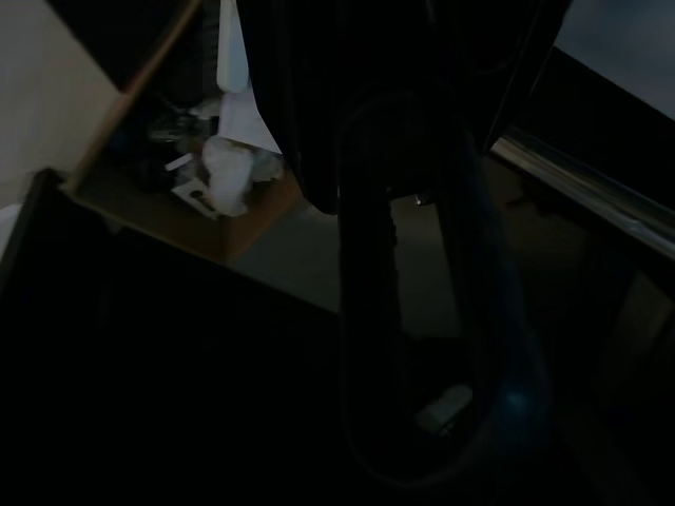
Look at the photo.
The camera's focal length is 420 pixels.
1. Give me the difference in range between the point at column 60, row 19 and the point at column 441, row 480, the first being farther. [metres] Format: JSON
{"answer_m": 0.513}
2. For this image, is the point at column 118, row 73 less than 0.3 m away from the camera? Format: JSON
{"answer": false}
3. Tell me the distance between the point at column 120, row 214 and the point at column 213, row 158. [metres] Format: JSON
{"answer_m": 0.162}
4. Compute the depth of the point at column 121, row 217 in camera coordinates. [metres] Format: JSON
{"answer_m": 0.623}
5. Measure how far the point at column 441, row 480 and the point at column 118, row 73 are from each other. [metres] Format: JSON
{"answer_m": 0.732}
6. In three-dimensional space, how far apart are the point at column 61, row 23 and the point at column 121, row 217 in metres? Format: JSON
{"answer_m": 0.269}
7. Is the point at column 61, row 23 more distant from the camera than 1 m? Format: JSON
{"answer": false}
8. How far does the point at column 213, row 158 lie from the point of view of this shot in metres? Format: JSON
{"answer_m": 0.638}
